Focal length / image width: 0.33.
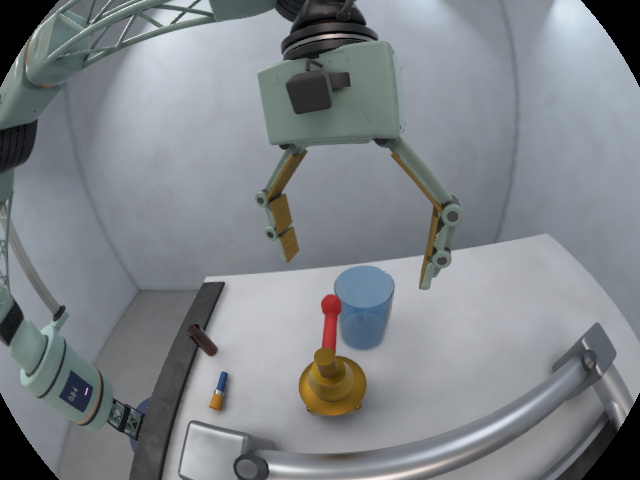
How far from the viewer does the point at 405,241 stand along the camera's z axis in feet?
5.347

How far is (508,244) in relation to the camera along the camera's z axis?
1.951 feet

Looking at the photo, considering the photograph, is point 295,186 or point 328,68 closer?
point 328,68

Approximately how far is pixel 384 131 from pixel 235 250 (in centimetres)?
172.0

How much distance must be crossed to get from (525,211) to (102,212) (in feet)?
13.274

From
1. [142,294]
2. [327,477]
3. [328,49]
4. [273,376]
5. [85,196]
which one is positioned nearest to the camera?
[328,49]

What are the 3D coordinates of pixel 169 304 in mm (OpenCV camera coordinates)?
(-1576, 675, 1780)

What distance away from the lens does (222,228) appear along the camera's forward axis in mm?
1563

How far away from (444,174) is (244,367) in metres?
1.607

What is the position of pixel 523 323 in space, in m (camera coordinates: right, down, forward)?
(0.518, 0.213, 0.337)

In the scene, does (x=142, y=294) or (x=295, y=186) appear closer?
(x=295, y=186)

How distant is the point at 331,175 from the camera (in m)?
1.354

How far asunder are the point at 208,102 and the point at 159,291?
6.907 ft

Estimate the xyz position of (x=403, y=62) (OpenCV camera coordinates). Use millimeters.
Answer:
(516, -1098, 927)

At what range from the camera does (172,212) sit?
1.475 metres

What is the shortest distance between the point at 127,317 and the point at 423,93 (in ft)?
11.239

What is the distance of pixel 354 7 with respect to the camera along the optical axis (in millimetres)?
97

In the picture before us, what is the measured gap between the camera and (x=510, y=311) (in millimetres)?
380

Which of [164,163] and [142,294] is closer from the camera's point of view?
[164,163]

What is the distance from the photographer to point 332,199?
1.445 m

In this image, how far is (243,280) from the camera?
654 mm

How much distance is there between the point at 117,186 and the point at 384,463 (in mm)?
2400

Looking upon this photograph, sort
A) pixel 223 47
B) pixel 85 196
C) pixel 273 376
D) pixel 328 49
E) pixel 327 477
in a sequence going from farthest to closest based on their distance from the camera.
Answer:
pixel 85 196 > pixel 223 47 > pixel 273 376 > pixel 327 477 > pixel 328 49
